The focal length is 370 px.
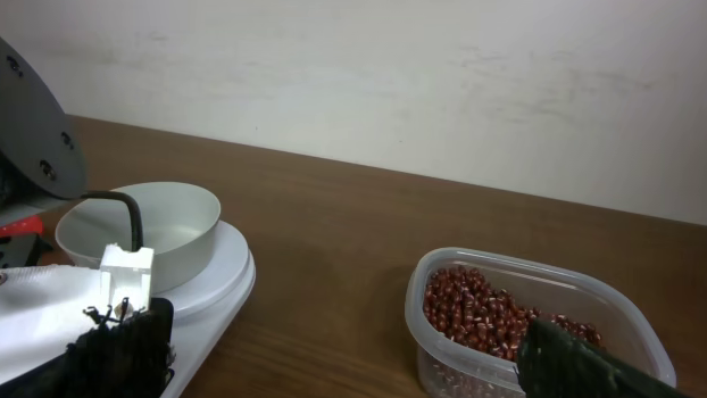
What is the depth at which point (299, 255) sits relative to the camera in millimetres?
410

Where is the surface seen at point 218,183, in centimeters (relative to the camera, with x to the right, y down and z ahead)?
(-20.0, -2.3, 54.4)

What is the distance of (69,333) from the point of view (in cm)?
15.4

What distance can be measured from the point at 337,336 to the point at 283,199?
0.810 feet

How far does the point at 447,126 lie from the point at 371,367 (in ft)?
1.31

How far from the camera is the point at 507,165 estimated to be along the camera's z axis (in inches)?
22.84

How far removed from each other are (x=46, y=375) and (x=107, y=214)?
315 mm

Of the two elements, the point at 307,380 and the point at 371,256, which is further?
the point at 371,256

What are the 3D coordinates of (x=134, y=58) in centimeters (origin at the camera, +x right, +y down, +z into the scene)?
(-40.4, -25.9, 66.8)

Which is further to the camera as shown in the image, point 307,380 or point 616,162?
point 616,162

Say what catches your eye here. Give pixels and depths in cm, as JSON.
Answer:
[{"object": "scale", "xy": [221, 292], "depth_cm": 30.1}, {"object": "wood table", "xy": [329, 222], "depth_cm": 47.5}]

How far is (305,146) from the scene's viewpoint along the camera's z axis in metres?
0.66

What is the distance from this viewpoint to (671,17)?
0.45m

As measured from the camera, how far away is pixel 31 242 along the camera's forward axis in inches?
7.43

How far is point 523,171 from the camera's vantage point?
1.894ft

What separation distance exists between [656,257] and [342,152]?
1.519 feet

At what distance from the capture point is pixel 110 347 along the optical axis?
0.07 metres

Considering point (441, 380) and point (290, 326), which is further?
point (290, 326)
